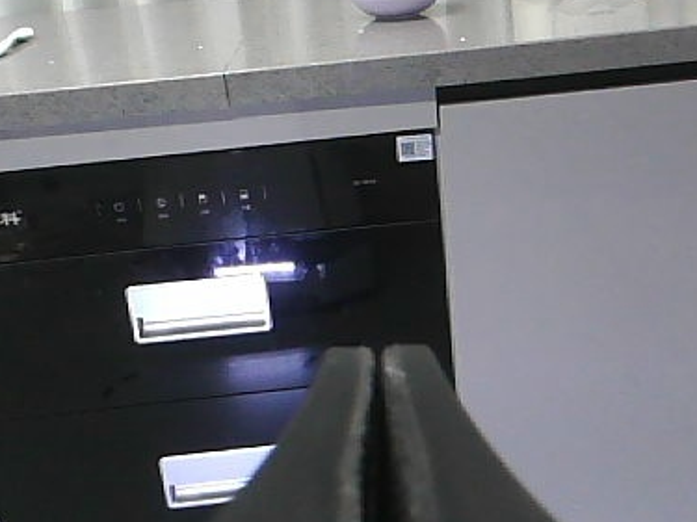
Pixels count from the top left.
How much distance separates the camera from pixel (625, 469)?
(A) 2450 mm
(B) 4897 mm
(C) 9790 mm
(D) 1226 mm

(D) 1226 mm

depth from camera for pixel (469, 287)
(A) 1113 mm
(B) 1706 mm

(A) 1113 mm

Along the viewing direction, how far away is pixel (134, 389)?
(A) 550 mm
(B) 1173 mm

(B) 1173 mm

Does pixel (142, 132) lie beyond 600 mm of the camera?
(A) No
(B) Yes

(B) Yes

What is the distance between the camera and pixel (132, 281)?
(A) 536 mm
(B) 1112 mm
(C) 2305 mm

(B) 1112 mm

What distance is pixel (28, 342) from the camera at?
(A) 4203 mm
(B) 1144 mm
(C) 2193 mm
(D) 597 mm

(B) 1144 mm

